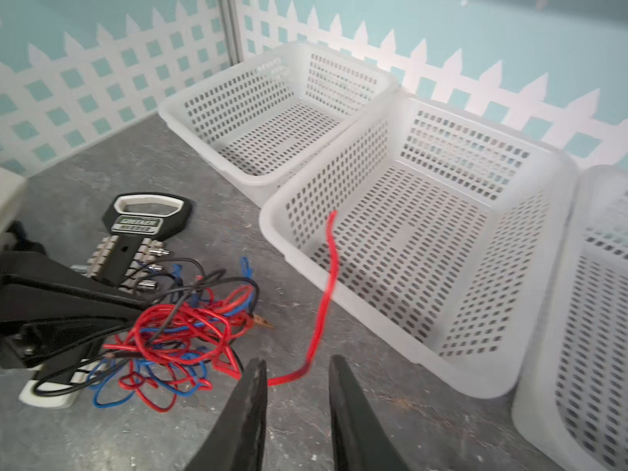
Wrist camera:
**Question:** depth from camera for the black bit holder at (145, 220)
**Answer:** 39 cm

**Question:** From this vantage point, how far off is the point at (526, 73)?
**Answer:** 39 cm

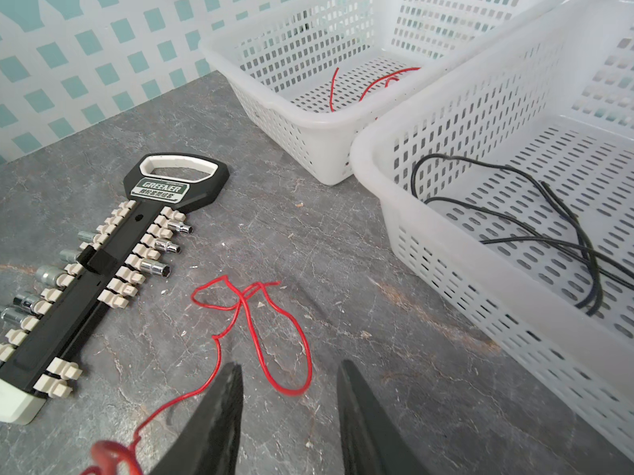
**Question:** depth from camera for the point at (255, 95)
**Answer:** 22 cm

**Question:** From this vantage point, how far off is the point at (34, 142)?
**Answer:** 44 cm

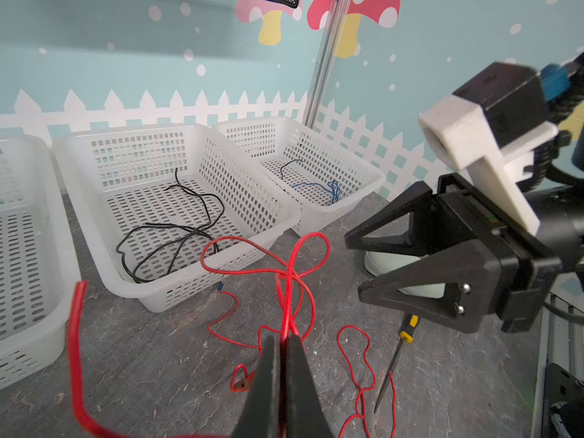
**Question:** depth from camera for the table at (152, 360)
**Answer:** 28 cm

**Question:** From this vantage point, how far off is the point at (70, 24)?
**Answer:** 35 cm

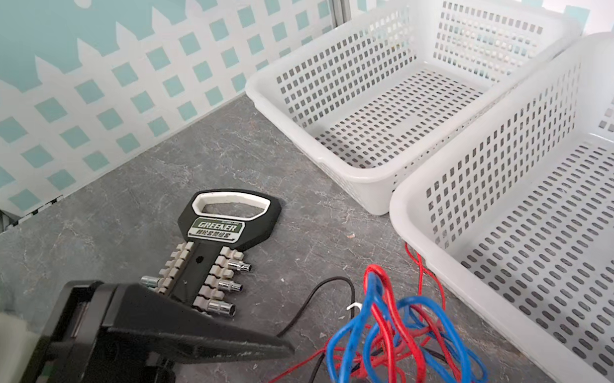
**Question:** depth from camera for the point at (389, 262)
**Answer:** 35 cm

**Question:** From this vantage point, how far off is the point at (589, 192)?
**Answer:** 33 cm

